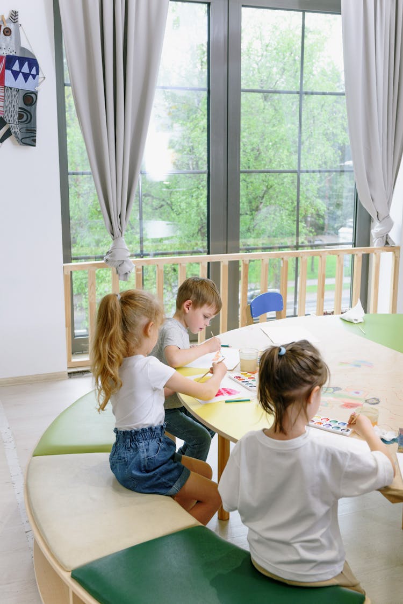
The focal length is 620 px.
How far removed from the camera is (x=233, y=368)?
84.5 inches

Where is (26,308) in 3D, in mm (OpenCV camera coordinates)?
(-1054, 39, 3729)

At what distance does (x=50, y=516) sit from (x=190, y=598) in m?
0.53

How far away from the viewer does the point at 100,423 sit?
235cm

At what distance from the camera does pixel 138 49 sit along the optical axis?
3670 millimetres

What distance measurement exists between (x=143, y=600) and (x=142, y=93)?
3.06 metres

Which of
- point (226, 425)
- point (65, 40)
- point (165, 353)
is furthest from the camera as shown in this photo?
point (65, 40)

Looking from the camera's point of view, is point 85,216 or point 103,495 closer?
point 103,495

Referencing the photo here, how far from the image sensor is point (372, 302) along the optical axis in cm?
469

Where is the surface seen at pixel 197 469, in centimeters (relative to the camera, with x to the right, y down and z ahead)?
(-1, 58, 213)

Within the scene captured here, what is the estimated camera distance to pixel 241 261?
4.30 meters

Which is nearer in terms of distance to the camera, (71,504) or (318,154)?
(71,504)

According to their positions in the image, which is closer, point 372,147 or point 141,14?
point 141,14

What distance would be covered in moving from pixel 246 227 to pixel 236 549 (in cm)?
306

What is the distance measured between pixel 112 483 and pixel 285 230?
2.96m

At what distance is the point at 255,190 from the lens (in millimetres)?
4375

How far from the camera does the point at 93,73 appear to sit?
11.8 feet

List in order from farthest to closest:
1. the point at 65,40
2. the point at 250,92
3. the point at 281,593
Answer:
the point at 250,92 → the point at 65,40 → the point at 281,593

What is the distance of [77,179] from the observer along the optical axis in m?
3.93

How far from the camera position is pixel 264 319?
4062 millimetres

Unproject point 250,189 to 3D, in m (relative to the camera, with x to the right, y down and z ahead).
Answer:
(0.35, -0.79, 4.36)

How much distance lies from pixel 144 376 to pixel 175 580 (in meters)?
0.57

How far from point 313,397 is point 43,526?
2.80ft
